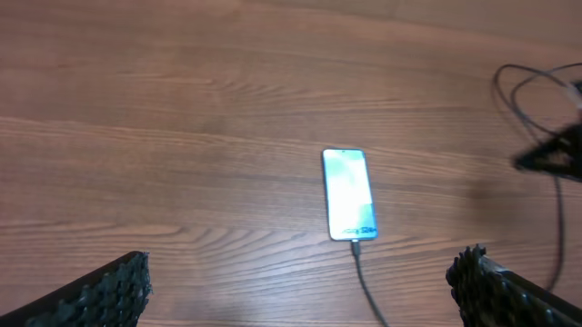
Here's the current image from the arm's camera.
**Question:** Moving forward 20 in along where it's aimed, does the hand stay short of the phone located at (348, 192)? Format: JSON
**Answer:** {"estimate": false}

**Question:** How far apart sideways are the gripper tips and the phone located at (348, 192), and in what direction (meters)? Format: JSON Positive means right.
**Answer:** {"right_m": 0.093}

